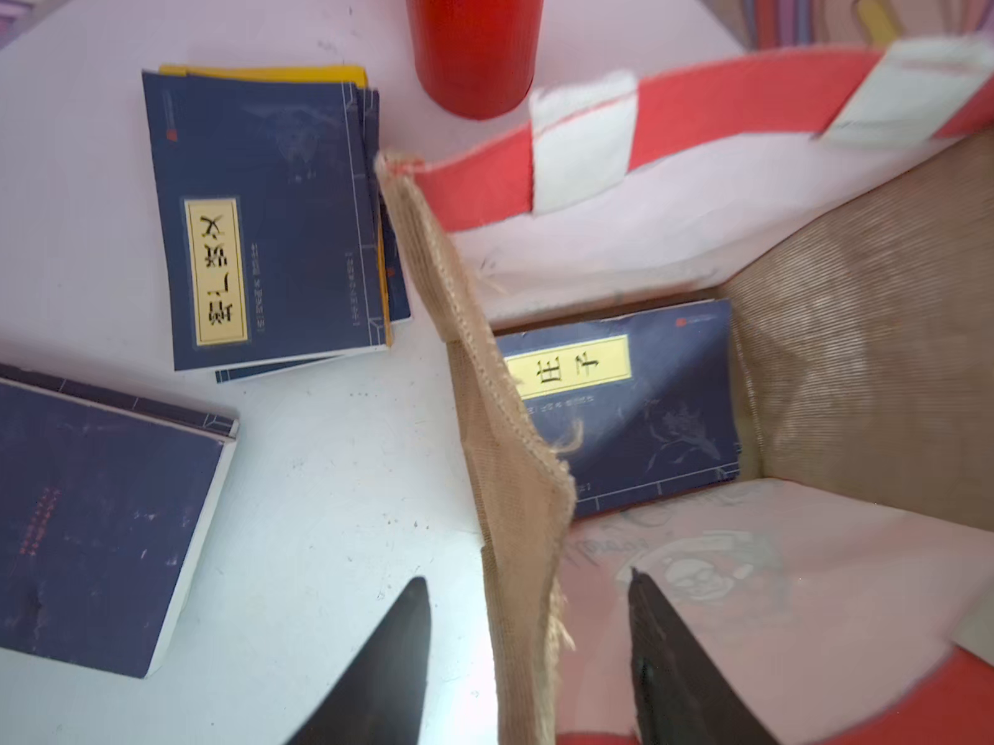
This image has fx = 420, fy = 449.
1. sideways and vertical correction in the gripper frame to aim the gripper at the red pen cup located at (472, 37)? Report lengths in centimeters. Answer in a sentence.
Aligning the claw with the red pen cup located at (472, 37) in gripper coordinates takes 3.8 centimeters left and 14.9 centimeters up.
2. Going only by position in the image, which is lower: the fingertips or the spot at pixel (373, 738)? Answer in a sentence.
In the image, the spot at pixel (373, 738) appears lower than the fingertips.
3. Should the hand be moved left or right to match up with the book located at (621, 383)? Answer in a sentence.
Relative to my fingers, the book located at (621, 383) is on my right.
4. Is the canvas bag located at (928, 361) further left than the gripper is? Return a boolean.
False
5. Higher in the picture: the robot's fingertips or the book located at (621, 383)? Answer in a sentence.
In the picture, the book located at (621, 383) appears higher than the robot's fingertips.
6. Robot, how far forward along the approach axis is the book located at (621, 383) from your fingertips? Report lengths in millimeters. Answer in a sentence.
Counting only the direction the gripper points, the book located at (621, 383) is ahead of the jaw tips by 218 millimeters.
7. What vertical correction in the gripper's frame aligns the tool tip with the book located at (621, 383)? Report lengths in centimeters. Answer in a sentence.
The up/down move of the end effector in its own frame that lines it up with the book located at (621, 383) is 6.8 centimeters down.
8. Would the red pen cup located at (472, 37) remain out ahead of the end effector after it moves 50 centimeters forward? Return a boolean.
False
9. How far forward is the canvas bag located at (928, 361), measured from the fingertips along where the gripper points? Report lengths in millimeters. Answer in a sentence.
The axial distance from the jaws to the canvas bag located at (928, 361) is 126 millimeters.
